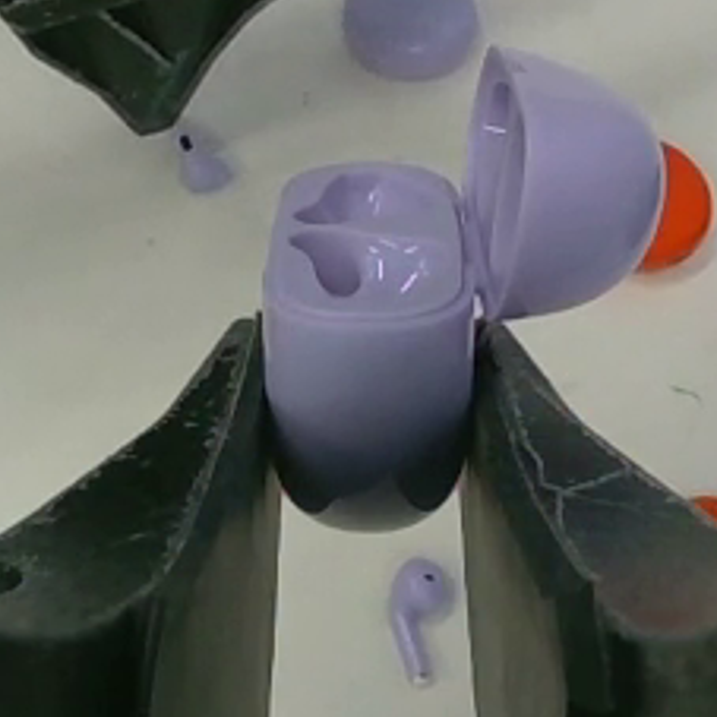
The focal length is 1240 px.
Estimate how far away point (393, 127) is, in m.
0.437
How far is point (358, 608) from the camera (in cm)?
34.1
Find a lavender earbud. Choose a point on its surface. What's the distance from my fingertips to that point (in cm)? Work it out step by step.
Where the fingertips would meet: pixel (376, 343), depth ≈ 14.9 cm
Lavender earbud: pixel (424, 592), depth ≈ 34.1 cm
Forward = object depth - fingertip depth = 34.1 - 14.9 = 19.2 cm
Right of the fingertips ≈ 1.1 cm
Down from the fingertips ≈ 9.1 cm
Distance = √(forward² + right² + down²) = √(19.2² + 1.1² + 9.1²) = 21.3 cm
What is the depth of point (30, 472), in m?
0.355
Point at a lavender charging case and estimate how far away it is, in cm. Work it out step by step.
Pixel: (386, 263)
Edges: (275, 453), (584, 77)
Apparent size = √((584 - 275)² + (453 - 77)²) = 487 px
Physical size ≈ 4.7 cm
Depth = focal length × physical size / apparent size = 1240 × 4.7 / 487 = 12.0 cm
